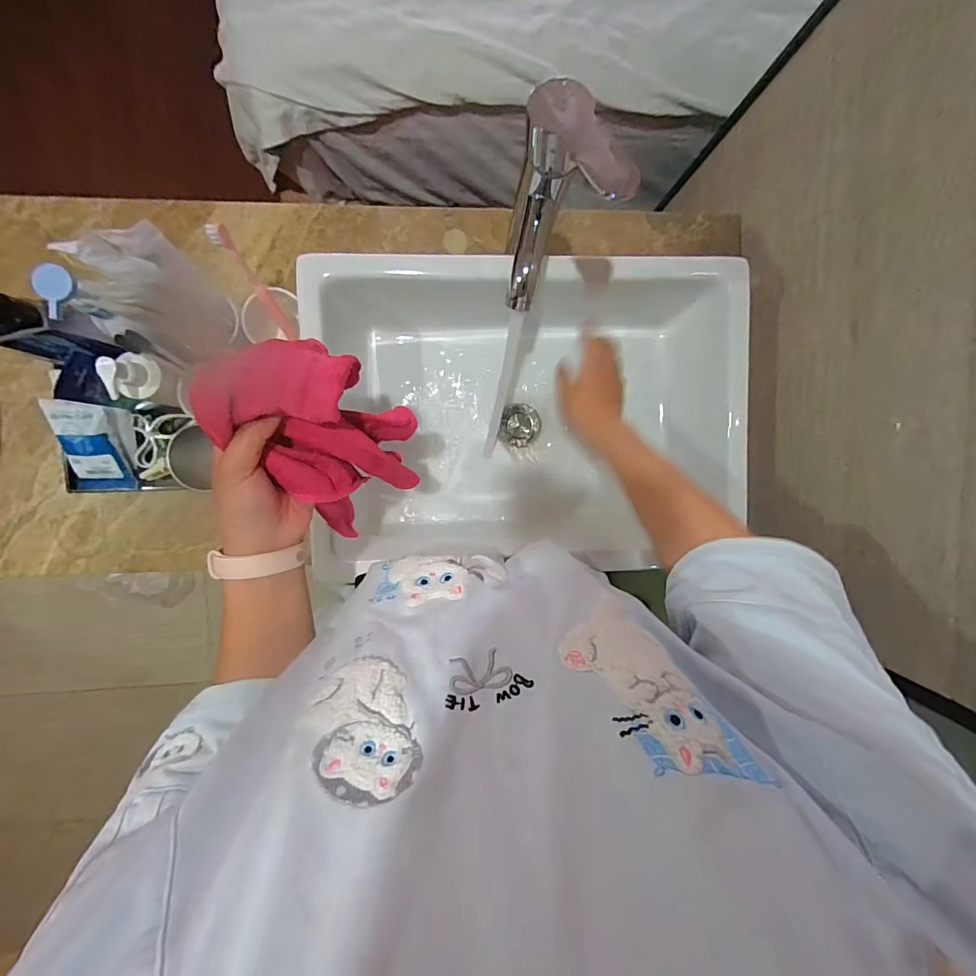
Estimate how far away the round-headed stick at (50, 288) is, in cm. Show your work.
Edges: (34, 267), (61, 318)
Physical size ≈ 5.1 cm
Size in pixels = √((61 − 34)² + (318 − 267)²) = 58 px
Focal length ≈ 430 px
Distance = focal length × physical size ÷ size in pixels = 430 × 5.1 ÷ 58 = 37.8 cm
